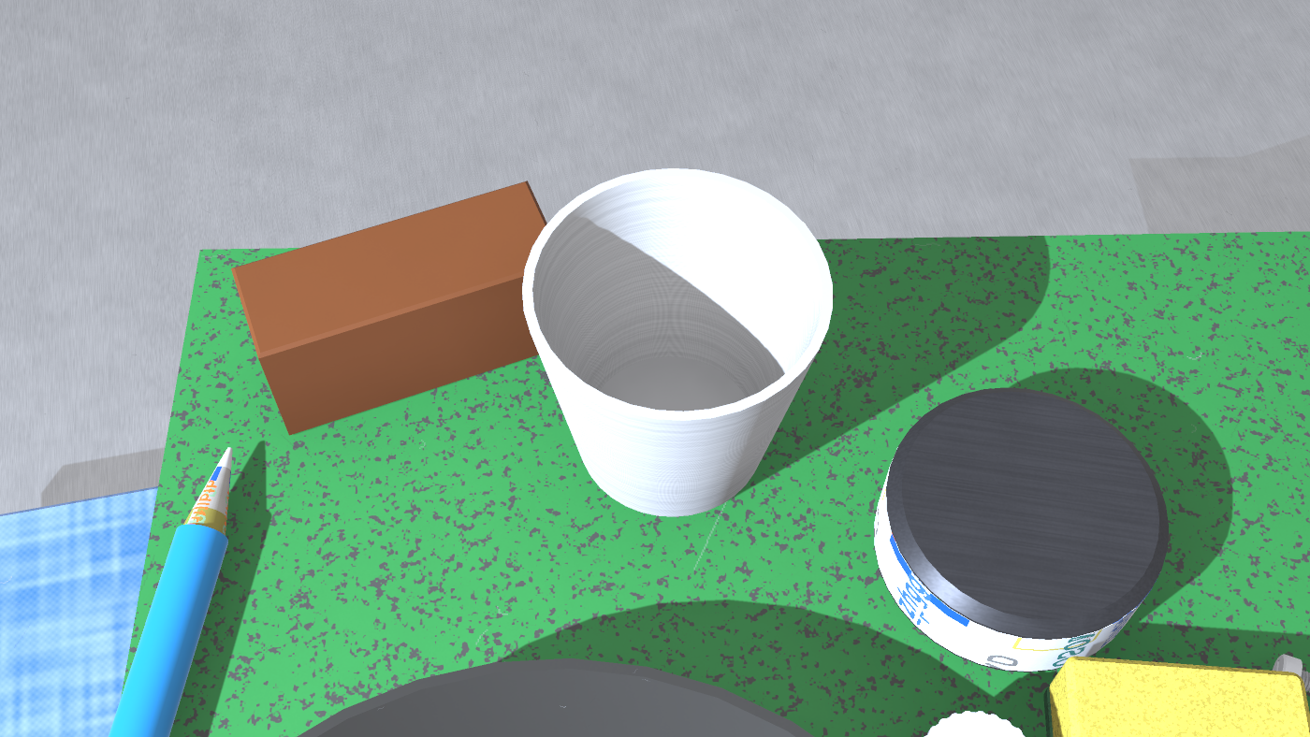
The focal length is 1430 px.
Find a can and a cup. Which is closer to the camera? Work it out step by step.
Can: pixel (1019, 528), depth ≈ 42.5 cm
Cup: pixel (676, 330), depth ≈ 48.3 cm
Comparison: 42.5 < 48.3
Closer to the camera: can
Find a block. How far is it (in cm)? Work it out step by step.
Pixel: (393, 307)
Edge pixels: (382, 224), (432, 389)
Size in pixels = √((432 - 382)² + (389 - 224)²) = 172 px
Real size ≈ 5.9 cm
Distance = focal length × real size / size in pixels = 1430 × 5.9 / 172 = 49.1 cm
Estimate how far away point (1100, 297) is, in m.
0.514
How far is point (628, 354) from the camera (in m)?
0.487
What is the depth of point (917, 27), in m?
1.739
